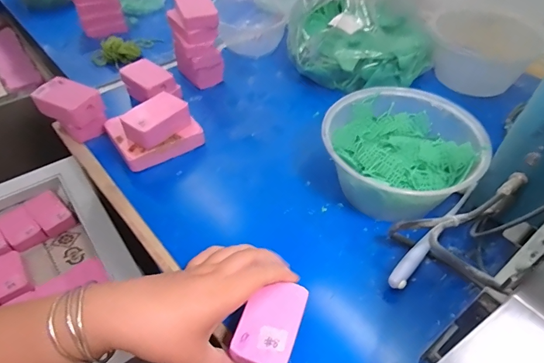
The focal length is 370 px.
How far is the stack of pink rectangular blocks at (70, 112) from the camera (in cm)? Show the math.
Edges: (45, 83), (104, 130)
Actual span ≈ 9.7 cm
Span in pixels = √((104 − 45)² + (130 − 83)²) = 75 px
Distance = focal length × actual span ÷ span in pixels = 370 × 9.7 ÷ 75 = 47.9 cm
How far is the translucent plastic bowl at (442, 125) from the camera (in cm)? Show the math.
Edges: (324, 145), (492, 146)
Actual span ≈ 18.9 cm
Span in pixels = √((492 − 324)² + (146 − 145)²) = 168 px
Distance = focal length × actual span ÷ span in pixels = 370 × 18.9 ÷ 168 = 41.6 cm
